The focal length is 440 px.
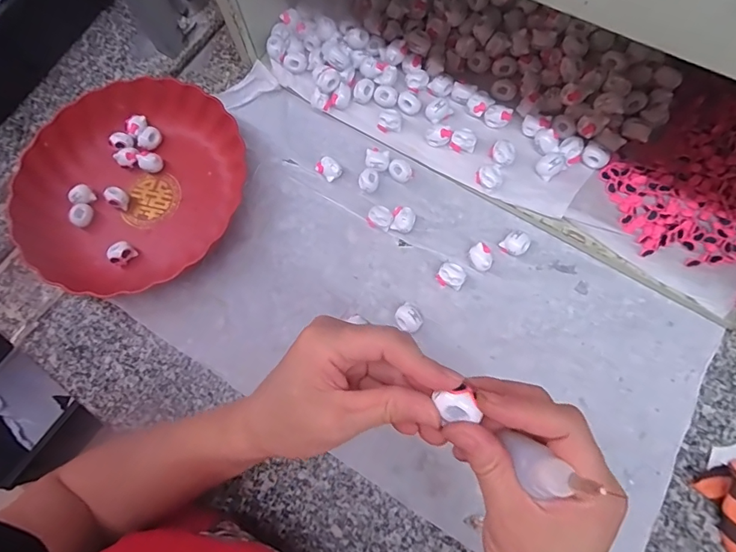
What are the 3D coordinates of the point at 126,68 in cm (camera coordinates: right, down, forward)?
(-30.6, -26.3, 53.0)

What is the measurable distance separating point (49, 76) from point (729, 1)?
67.6 centimetres

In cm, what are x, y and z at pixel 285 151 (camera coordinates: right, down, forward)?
(-9.4, -14.1, 48.8)

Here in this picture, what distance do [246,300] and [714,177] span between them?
46.5 cm

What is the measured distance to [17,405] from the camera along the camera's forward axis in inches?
46.34

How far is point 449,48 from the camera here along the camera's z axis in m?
0.483

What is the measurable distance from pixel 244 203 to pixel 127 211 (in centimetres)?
13.2

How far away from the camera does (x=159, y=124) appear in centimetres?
49.5

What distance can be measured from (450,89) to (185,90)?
29.1 cm

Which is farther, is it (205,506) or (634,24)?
(205,506)

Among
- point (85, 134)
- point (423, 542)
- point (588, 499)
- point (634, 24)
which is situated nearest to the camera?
point (588, 499)

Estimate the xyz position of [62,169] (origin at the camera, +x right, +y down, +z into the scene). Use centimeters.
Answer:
(-34.1, -11.9, 46.6)

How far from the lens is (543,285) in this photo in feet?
1.427

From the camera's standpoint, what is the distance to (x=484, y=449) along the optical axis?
0.718 ft

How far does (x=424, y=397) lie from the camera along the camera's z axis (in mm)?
229

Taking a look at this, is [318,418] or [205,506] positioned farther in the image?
[205,506]

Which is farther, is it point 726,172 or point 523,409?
point 726,172

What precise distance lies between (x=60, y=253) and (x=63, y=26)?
0.306 meters

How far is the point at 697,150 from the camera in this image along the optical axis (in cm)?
44.0

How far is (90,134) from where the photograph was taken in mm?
481

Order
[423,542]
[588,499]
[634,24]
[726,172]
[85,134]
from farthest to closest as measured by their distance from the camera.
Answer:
[85,134] > [726,172] > [423,542] > [634,24] > [588,499]

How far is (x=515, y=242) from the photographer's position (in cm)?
43.2

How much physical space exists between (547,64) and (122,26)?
529 mm
